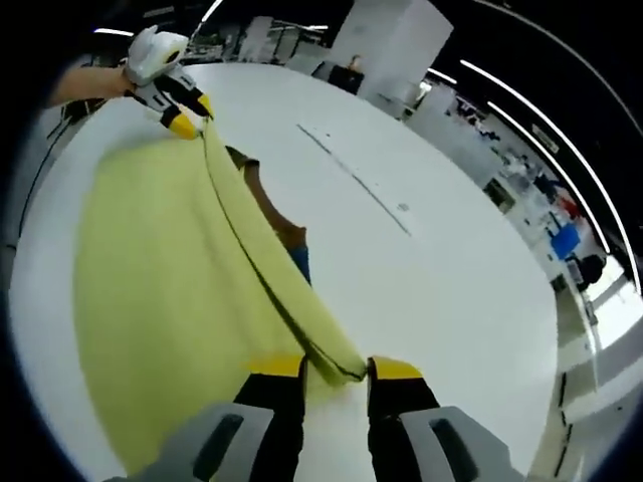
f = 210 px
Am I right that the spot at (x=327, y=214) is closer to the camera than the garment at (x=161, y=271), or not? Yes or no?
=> No.
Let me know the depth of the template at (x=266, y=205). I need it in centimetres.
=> The template at (x=266, y=205) sits 18.6 cm from the camera.
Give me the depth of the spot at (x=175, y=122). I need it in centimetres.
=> The range from the camera to the spot at (x=175, y=122) is 18.0 cm.
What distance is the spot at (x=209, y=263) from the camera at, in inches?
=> Along the camera's viewing axis, the spot at (x=209, y=263) is 5.2 in out.
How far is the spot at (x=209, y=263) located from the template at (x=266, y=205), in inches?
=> From the spot at (x=209, y=263) to the template at (x=266, y=205) it is 3.1 in.
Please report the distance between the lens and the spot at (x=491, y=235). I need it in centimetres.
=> The spot at (x=491, y=235) appears at a camera distance of 38.3 cm.
